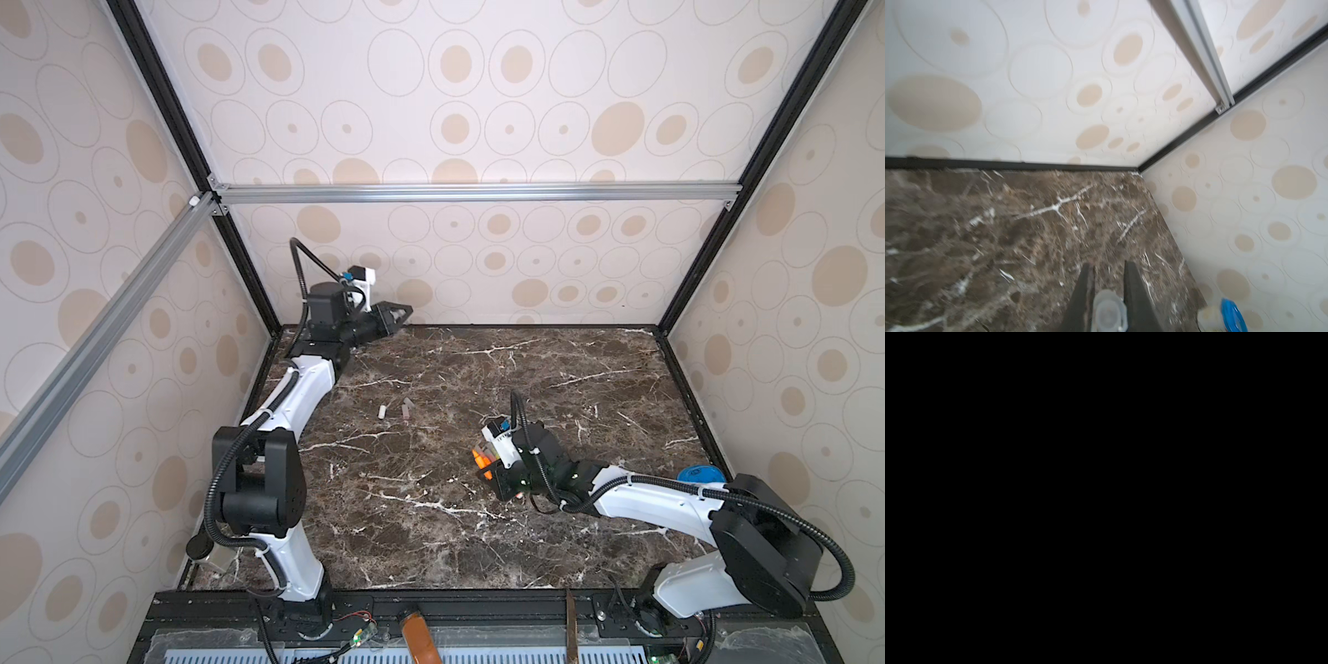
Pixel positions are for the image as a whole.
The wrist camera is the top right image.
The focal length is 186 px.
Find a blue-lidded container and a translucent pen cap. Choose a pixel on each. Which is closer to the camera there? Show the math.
Blue-lidded container: pixel (1230, 316), depth ≈ 53.2 cm
Translucent pen cap: pixel (1108, 310), depth ≈ 6.4 cm
Compare the depths: 6.4 < 53.2
Closer to the camera: translucent pen cap
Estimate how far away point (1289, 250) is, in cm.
60.4
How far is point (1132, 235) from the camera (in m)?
0.58
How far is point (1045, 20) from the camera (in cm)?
24.6
